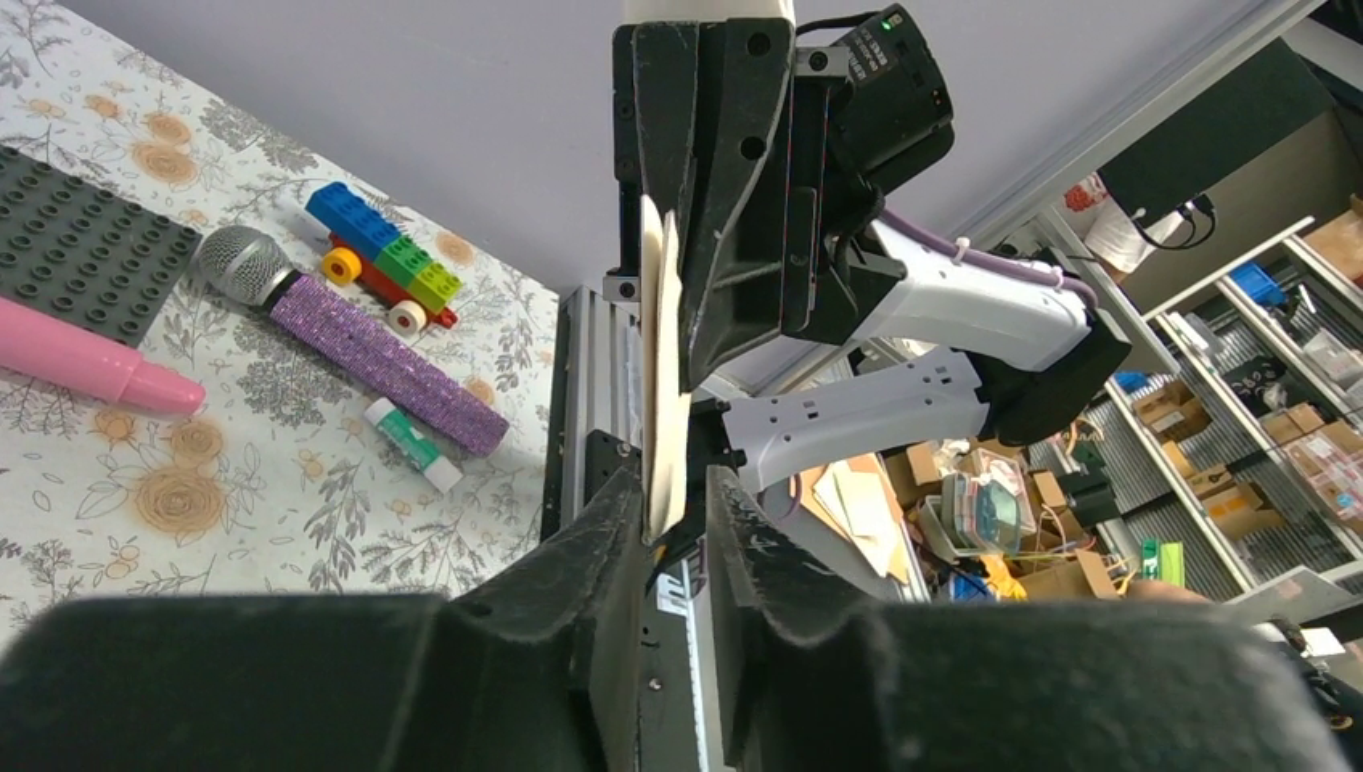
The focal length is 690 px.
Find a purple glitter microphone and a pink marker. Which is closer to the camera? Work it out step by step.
Purple glitter microphone: at (243, 264), depth: about 45.5 cm
Pink marker: at (53, 353), depth: about 36.1 cm
Comparison: 36.1 < 45.5
Answer: pink marker
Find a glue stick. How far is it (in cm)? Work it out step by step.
Pixel: (384, 417)
Edges: (372, 404), (455, 485)
Size in pixels = sqrt((455 - 372)^2 + (485 - 404)^2) = 116 px
Real size: about 8.2 cm
Depth = focal length * real size / size in pixels = 690 * 8.2 / 116 = 48.8 cm
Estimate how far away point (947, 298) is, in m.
0.403
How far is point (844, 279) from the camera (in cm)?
35.0
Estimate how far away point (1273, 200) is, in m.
3.403
